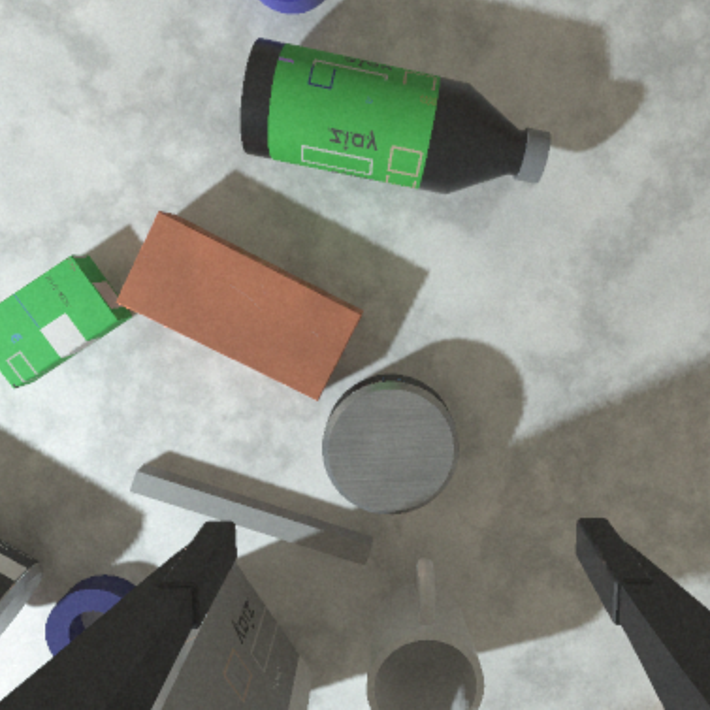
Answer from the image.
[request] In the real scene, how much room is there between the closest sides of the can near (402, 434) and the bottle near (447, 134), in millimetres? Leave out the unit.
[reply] 115
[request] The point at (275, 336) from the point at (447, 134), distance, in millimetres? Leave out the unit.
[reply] 152
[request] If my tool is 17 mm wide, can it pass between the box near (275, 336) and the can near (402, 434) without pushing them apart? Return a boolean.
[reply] false
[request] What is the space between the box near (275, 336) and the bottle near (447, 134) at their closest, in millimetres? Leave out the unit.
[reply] 52
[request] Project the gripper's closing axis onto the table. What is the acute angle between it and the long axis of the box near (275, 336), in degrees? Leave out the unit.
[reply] 28
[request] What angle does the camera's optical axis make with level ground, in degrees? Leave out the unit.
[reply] 81
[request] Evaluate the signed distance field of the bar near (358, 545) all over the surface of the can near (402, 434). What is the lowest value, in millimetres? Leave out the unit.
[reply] 28
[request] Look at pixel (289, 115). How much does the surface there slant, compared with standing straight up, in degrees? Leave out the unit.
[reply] 69
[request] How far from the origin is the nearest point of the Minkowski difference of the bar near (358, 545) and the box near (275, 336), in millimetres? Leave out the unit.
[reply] 84
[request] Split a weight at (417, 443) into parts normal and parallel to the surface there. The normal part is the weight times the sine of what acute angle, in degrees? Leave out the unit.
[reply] 90
